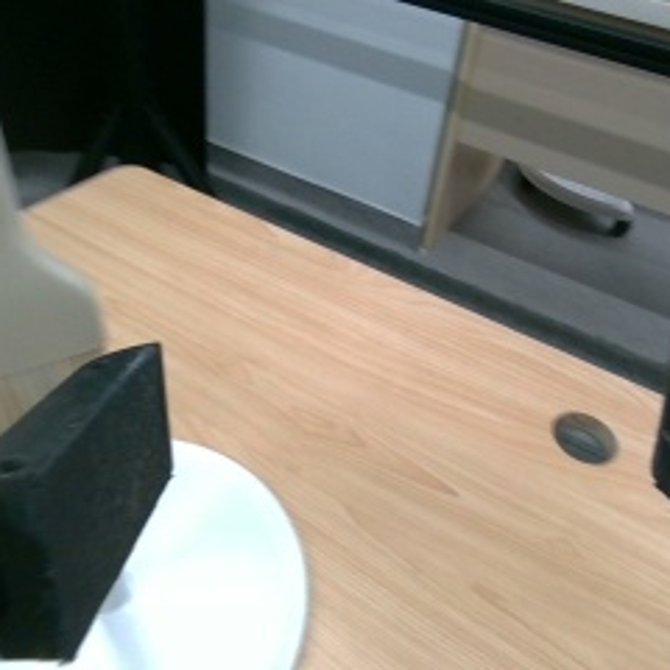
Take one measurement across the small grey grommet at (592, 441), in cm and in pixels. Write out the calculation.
Physical size ≈ 4.9 cm
Edges: (554, 422), (616, 454)
Apparent size = √((616 − 554)² + (454 − 422)²) = 70 px
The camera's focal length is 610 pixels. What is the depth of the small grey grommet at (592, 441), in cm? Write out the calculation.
Depth = focal length × physical size ÷ apparent size = 610 × 4.9 ÷ 70 = 42.7 cm
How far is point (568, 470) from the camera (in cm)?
42.9
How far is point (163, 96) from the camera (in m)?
1.486
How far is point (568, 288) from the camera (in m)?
1.624
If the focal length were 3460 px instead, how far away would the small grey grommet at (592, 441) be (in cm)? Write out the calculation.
Depth = focal length × physical size ÷ apparent size = 3460 × 4.9 ÷ 70 = 242.2 cm
